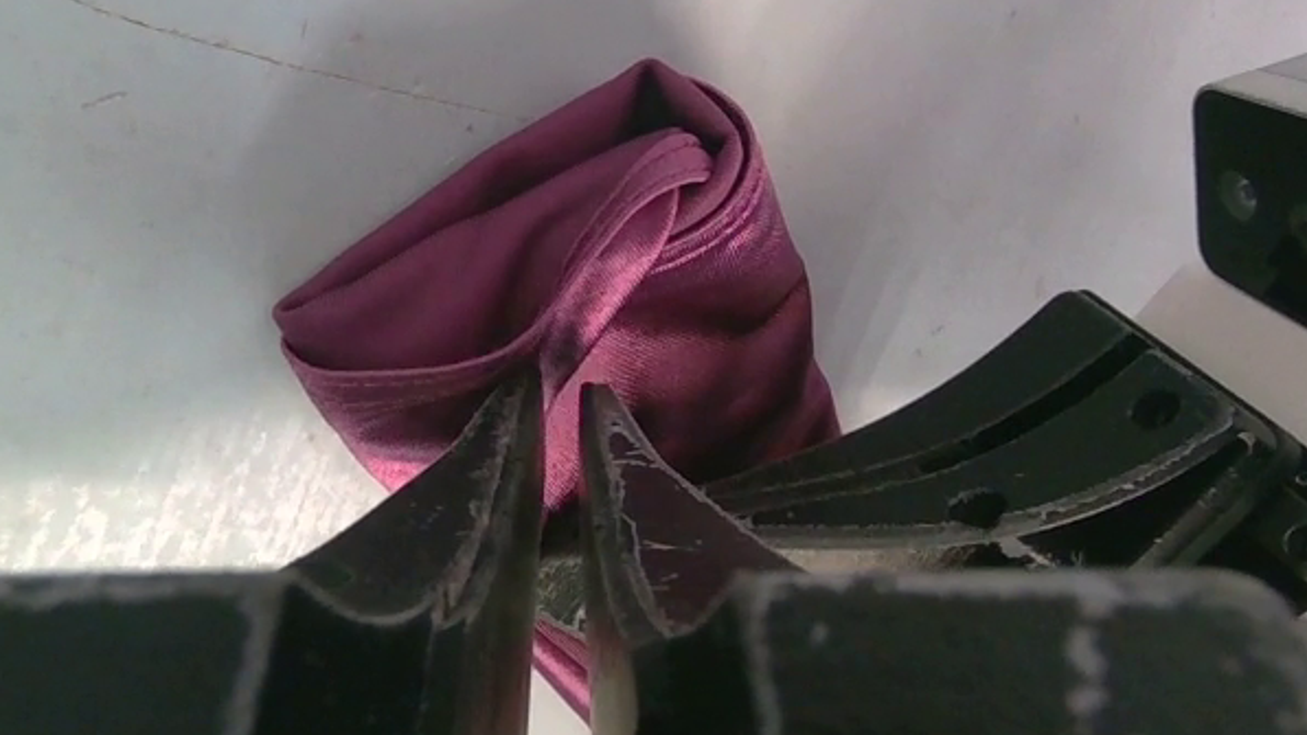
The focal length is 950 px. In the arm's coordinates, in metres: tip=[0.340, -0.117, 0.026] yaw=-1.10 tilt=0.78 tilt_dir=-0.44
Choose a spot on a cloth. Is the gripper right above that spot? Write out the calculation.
Cloth: pixel (593, 257)
Going straight down, the gripper lands at: (486, 356)
Offset right in the picture: about 0.007 m
Offset up in the picture: about 0.023 m
Picture right, in the arm's axes = (cos(yaw), sin(yaw)) = (cos(-1.10), sin(-1.10)) = (0.454, -0.891)
Picture up, in the arm's axes = (-sin(yaw), cos(yaw)) = (0.891, 0.454)
Move = offset right * picture right + offset up * picture up = 0.007 * (0.454, -0.891) + 0.023 * (0.891, 0.454) = (0.024, 0.004) m
New position = tip + move = (0.340, -0.117) + (0.024, 0.004) = (0.364, -0.113) m
Distance to move = sqrt(0.024^2 + 0.004^2) = 0.024 m
Lined up (within 0.02 m)? 0.024 >= 0.02, so no
